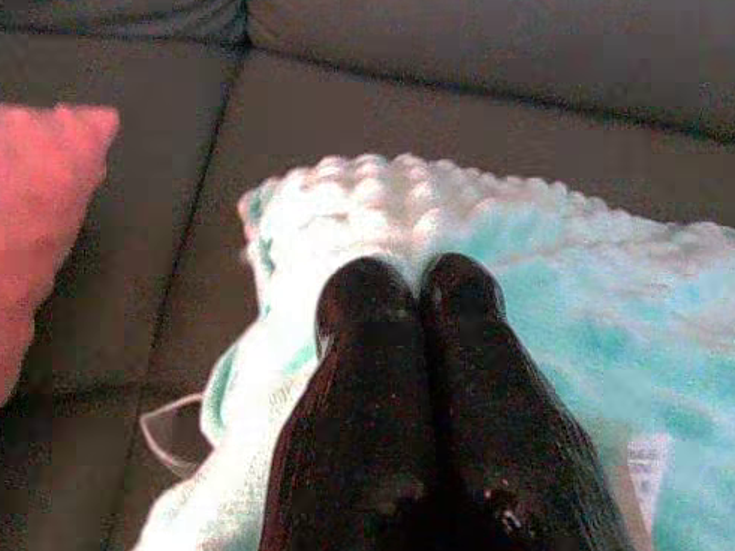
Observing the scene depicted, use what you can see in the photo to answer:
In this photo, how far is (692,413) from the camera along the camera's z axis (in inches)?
4.70

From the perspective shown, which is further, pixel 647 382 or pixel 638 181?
pixel 638 181

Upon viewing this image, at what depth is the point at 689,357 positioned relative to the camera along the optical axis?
0.13 meters

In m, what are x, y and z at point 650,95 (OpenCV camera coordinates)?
(0.218, -0.138, 0.461)

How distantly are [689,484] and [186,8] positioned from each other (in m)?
0.44

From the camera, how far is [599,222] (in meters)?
0.17

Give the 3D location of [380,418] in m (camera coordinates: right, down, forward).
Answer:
(0.001, 0.014, 0.062)

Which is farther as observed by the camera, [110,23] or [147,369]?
[110,23]

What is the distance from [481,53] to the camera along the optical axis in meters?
0.44

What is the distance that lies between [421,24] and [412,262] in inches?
14.59

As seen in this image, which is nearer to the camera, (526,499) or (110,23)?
(526,499)

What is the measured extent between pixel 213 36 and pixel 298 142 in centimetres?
11.7

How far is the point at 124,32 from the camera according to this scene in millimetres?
427

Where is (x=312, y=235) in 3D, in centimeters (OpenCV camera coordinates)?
(-1.2, -0.8, 13.0)

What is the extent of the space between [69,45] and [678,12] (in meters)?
0.42

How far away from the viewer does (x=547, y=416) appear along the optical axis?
64 mm

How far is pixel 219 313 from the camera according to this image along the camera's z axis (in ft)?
1.11

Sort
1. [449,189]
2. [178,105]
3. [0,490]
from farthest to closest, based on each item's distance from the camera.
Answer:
[178,105], [0,490], [449,189]

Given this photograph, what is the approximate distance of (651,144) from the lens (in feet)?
1.47

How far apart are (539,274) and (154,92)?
0.35m

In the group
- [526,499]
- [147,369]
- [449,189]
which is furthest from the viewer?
[147,369]

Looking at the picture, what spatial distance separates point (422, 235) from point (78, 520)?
0.23m

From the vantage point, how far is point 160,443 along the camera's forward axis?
11.71 inches
